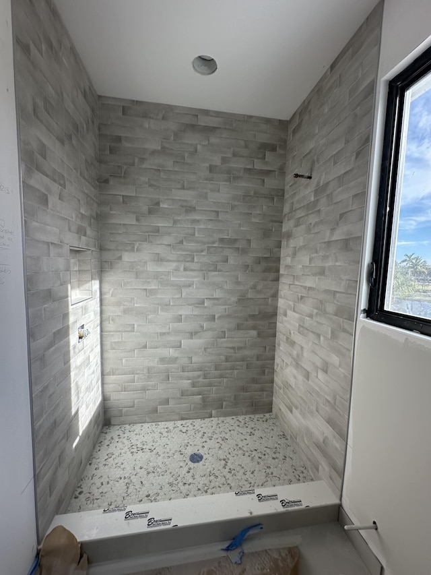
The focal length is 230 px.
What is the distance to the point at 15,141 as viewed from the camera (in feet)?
3.06

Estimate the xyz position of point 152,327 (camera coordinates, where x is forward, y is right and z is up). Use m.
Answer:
(2.07, -0.55, -0.36)

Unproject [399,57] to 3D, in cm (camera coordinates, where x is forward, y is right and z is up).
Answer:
(104, 81, 102)

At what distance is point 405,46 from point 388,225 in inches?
29.4

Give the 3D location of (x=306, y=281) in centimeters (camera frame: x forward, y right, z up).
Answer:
(178, 68, 5)

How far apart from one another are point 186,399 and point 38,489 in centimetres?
121

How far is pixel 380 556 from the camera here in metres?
1.09

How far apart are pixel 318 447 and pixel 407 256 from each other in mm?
1317

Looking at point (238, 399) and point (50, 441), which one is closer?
point (50, 441)

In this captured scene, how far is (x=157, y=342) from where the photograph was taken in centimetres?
209

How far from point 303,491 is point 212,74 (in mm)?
2743

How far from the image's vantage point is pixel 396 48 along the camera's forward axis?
3.45ft

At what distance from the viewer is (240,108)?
1.94 m

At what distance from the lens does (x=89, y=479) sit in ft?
5.10

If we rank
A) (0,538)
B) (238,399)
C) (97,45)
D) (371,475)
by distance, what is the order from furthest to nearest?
(238,399), (97,45), (371,475), (0,538)

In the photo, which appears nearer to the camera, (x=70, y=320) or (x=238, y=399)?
(x=70, y=320)

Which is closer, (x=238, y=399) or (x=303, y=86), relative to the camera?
(x=303, y=86)

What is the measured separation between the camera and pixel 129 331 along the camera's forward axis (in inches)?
80.5

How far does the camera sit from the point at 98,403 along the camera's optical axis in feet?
6.36

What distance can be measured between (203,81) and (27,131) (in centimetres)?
126

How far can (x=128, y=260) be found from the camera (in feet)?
6.52

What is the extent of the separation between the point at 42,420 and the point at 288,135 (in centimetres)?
266

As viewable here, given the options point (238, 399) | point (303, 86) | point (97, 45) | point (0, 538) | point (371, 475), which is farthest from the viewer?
point (238, 399)
